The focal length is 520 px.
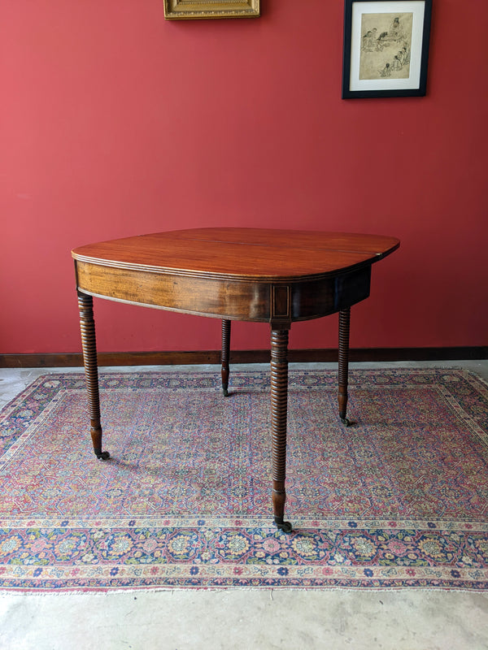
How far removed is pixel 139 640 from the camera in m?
1.34

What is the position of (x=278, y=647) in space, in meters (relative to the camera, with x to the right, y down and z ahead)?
(0.09, 0.82, 1.31)

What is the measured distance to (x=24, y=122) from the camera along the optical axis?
296cm

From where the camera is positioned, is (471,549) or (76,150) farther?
(76,150)

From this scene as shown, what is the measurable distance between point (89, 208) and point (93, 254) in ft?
4.42

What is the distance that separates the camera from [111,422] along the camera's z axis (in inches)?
99.5

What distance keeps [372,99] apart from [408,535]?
91.0 inches

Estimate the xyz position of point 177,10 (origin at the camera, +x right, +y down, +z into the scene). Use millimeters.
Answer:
(-355, -1683, 2773)

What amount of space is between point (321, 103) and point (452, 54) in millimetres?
747

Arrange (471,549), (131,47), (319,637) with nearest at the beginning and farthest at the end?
(319,637) < (471,549) < (131,47)

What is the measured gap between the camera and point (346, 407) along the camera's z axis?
96.5 inches

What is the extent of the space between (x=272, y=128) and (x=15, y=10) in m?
1.53

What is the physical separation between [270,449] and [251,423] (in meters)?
0.26

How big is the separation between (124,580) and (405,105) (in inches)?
108

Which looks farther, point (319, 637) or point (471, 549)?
point (471, 549)

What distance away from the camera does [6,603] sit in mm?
1466

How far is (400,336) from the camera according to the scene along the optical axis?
3227 millimetres

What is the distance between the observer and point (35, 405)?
107 inches

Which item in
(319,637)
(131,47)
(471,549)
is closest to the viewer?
(319,637)

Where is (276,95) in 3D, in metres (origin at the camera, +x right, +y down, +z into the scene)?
(0.18, -1.29, 2.90)

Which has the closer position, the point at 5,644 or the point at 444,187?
the point at 5,644

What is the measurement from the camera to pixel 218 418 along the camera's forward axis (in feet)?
8.36

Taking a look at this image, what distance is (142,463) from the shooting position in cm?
217
